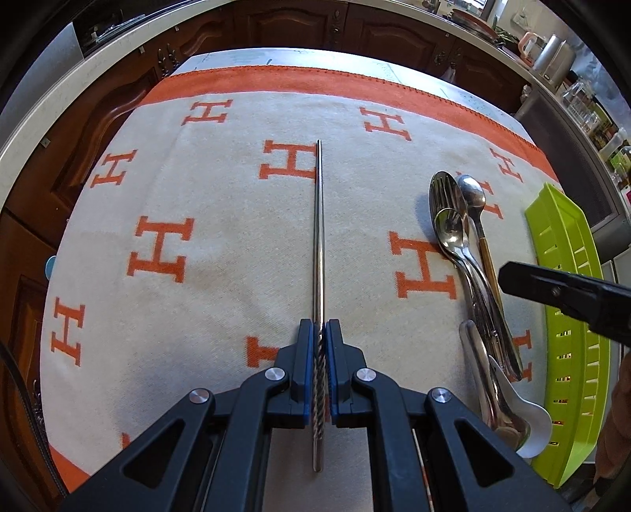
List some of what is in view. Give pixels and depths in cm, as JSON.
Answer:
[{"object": "metal chopstick", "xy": [318, 236], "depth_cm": 14.8}]

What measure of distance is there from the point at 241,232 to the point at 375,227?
8.6 centimetres

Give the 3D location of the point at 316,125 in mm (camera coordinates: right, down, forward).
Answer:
(2, -124, 186)

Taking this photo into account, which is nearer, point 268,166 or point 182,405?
point 182,405

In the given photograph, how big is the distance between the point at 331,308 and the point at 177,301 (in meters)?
0.090

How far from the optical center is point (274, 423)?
0.222ft

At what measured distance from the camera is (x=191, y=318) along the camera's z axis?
12.3 cm

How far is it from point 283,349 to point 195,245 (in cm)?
8.7

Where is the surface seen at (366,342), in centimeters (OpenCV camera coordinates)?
(2.9, 4.2, 12.9)

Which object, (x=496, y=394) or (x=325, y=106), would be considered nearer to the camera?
(x=496, y=394)

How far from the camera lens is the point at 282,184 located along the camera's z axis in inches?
6.26

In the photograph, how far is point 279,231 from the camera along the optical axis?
146 millimetres

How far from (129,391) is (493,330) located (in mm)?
241

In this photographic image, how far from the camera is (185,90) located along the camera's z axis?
20.1 centimetres

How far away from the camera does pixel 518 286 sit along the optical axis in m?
0.098

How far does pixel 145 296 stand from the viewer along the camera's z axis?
123 mm

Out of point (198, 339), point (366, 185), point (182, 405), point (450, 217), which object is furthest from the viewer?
point (366, 185)

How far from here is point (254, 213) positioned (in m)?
0.149
